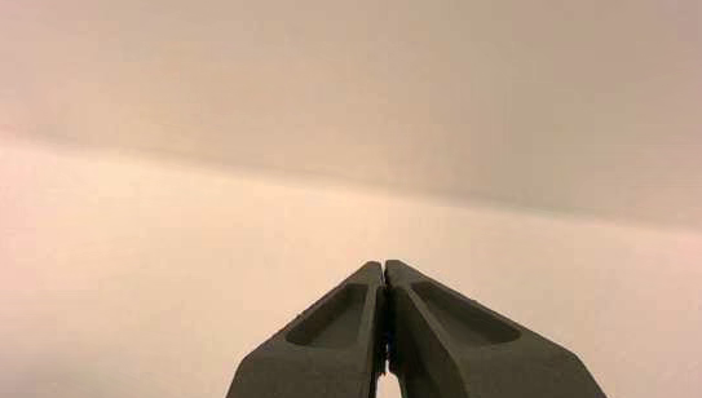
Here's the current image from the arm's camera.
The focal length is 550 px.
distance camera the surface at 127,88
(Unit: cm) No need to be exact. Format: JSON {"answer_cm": 63}
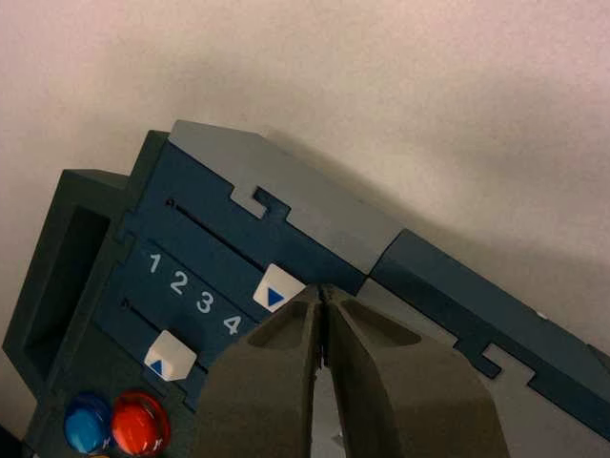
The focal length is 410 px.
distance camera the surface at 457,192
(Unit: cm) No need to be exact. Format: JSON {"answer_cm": 21}
